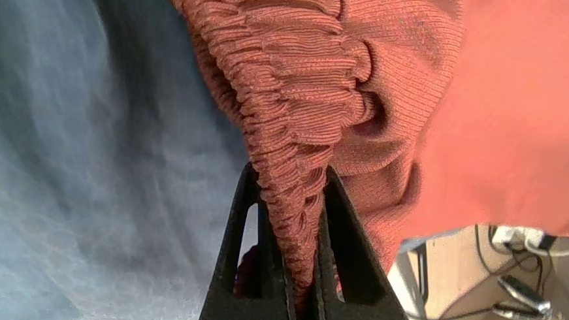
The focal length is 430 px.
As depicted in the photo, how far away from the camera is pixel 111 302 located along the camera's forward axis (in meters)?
0.136

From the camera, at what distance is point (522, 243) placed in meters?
1.260

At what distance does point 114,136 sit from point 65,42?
0.097 feet

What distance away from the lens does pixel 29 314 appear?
0.141 metres

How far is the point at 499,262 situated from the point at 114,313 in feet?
4.256

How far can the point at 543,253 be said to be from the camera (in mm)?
1259

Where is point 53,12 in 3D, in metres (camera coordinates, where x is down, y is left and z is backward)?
(-0.038, 0.059, -0.106)

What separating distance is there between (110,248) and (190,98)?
0.056 m

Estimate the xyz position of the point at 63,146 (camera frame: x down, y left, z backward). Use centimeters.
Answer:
(-0.4, 6.1, -11.3)

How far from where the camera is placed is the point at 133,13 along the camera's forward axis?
121 millimetres

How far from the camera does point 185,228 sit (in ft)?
0.511

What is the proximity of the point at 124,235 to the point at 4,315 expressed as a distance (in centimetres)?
5.4

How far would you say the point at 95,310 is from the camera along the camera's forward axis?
136mm

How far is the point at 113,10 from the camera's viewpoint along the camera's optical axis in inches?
4.56

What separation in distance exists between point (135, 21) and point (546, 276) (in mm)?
1402

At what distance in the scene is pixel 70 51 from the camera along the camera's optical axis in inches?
4.35

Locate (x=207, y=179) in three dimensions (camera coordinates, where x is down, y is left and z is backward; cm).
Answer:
(0.7, 2.9, -15.7)
